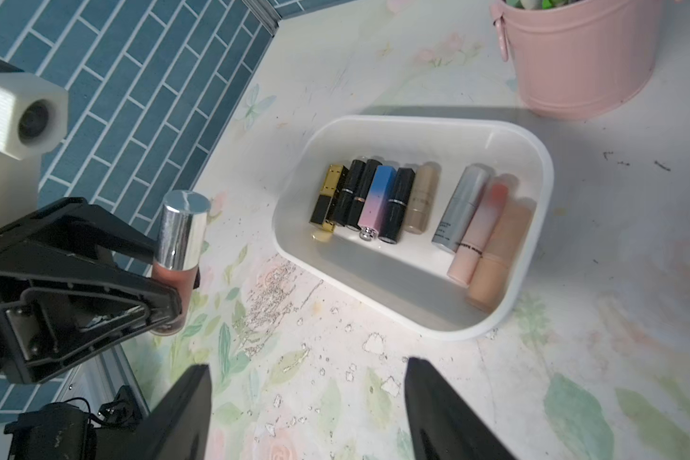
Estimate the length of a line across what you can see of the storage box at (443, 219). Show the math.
True size ≈ 24.3 cm
Endpoints: (300, 159), (532, 257)
Size in the image = sqrt((532 - 300)^2 + (257 - 159)^2) = 252 px
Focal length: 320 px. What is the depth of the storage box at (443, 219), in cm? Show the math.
Depth = focal length * true size / size in the image = 320 * 24.3 / 252 = 30.9 cm
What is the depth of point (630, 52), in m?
0.23
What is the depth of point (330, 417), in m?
0.30
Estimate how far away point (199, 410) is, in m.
0.09
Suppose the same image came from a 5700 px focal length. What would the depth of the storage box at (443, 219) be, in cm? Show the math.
Depth = focal length * true size / size in the image = 5700 * 24.3 / 252 = 549.6 cm
